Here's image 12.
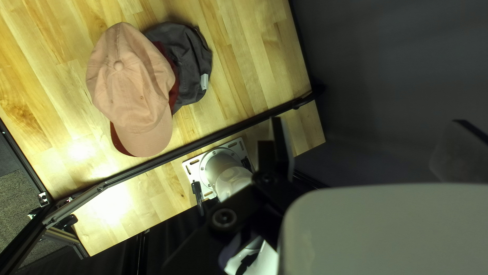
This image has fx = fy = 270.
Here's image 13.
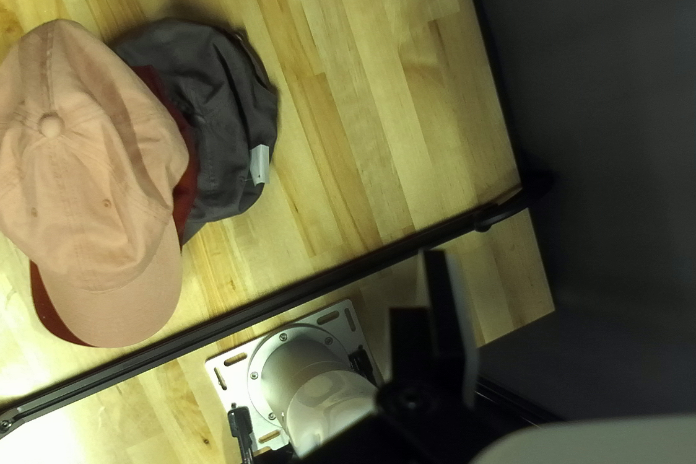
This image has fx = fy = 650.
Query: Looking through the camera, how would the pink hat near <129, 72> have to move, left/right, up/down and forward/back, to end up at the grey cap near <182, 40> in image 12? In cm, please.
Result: Right by 8.0 cm, then up by 9.6 cm, then forward by 9.4 cm
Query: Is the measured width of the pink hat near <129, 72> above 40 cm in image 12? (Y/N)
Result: N
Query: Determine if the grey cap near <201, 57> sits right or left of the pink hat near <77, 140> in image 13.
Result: Right
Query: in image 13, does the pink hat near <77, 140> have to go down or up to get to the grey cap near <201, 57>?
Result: Up
